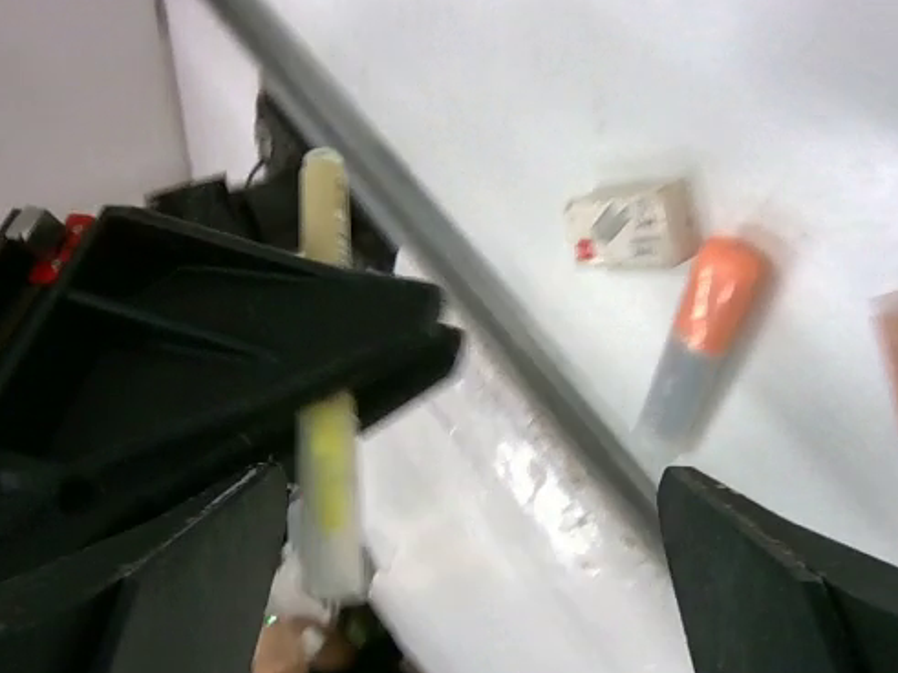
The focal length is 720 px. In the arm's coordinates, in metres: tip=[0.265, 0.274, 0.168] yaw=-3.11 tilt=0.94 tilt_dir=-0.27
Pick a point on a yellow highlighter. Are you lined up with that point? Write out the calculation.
Yellow highlighter: pixel (326, 533)
Going straight down, the gripper lands at: (867, 264)
Error right in the image ≈ -0.011 m
Error up in the image ≈ -0.008 m
Image right, in the arm's axes = (cos(yaw), sin(yaw)) = (cos(-3.11), sin(-3.11)) = (-1.000, -0.032)
Image up, in the arm's axes = (-sin(yaw), cos(yaw)) = (0.032, -1.000)
Move = error right · image right + error up · image up = -0.011 · (-1.000, -0.032) + (-0.008) · (0.032, -1.000) = (0.011, 0.008) m
Target = tip + move = (0.265, 0.274) + (0.011, 0.008) = (0.276, 0.282) m
Distance to move = √(0.011² + 0.008²) = 0.014 m
Lined up (within 0.02 m)? 0.014 < 0.02, so yes
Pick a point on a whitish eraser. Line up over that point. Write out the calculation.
Whitish eraser: pixel (624, 224)
Going straight down, the gripper lands at: (867, 264)
Error right in the image ≈ -0.088 m
Error up in the image ≈ -0.012 m, ignoring height (the point only appears above the landing spot because of the viewpoint)
Image right, in the arm's axes = (cos(yaw), sin(yaw)) = (cos(-3.11), sin(-3.11)) = (-1.000, -0.032)
Image up, in the arm's axes = (-sin(yaw), cos(yaw)) = (0.032, -1.000)
Move = error right · image right + error up · image up = -0.088 · (-1.000, -0.032) + (-0.012) · (0.032, -1.000) = (0.088, 0.015) m
Target = tip + move = (0.265, 0.274) + (0.088, 0.015) = (0.353, 0.289) m
Distance to move = √(0.088² + 0.015²) = 0.089 m
Already lined up (within 0.02 m)? 0.089 ≥ 0.02, so no
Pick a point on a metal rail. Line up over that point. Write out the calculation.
Metal rail: pixel (299, 85)
Going straight down, the gripper lands at: (867, 264)
Error right in the image ≈ -0.404 m
Error up in the image ≈ -0.016 m, ignoring height (the point only appears above the landing spot because of the viewpoint)
Image right, in the arm's axes = (cos(yaw), sin(yaw)) = (cos(-3.11), sin(-3.11)) = (-1.000, -0.032)
Image up, in the arm's axes = (-sin(yaw), cos(yaw)) = (0.032, -1.000)
Move = error right · image right + error up · image up = -0.404 · (-1.000, -0.032) + (-0.016) · (0.032, -1.000) = (0.403, 0.029) m
Target = tip + move = (0.265, 0.274) + (0.403, 0.029) = (0.668, 0.303) m
Distance to move = √(0.403² + 0.029²) = 0.404 m
Already lined up (within 0.02 m)? 0.404 ≥ 0.02, so no
